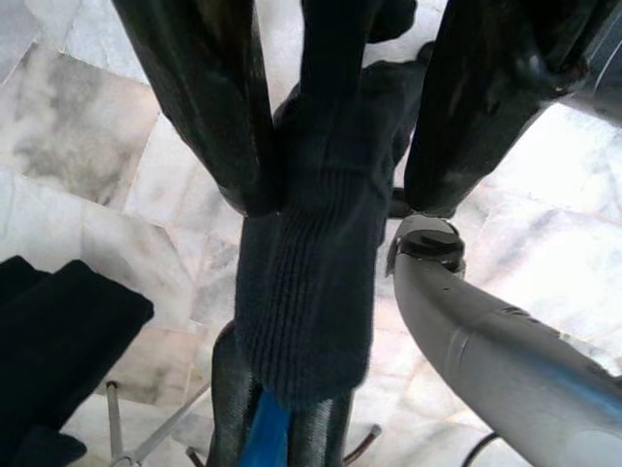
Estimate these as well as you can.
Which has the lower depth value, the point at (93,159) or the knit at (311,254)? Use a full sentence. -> Between the knit at (311,254) and the point at (93,159), the nearer to the camera turns out to be the knit at (311,254).
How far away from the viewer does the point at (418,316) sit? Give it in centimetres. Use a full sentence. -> The camera is separated from the point at (418,316) by 36.5 cm.
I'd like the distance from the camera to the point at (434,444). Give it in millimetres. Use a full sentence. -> The point at (434,444) sits 1139 mm from the camera.
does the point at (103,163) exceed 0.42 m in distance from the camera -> Yes.
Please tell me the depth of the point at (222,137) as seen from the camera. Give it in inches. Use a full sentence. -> From the viewpoint of this photo, the point at (222,137) is 2.8 in away.
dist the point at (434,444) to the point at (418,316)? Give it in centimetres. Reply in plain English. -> Straight-line distance, the point at (434,444) to the point at (418,316): 97.5 cm.
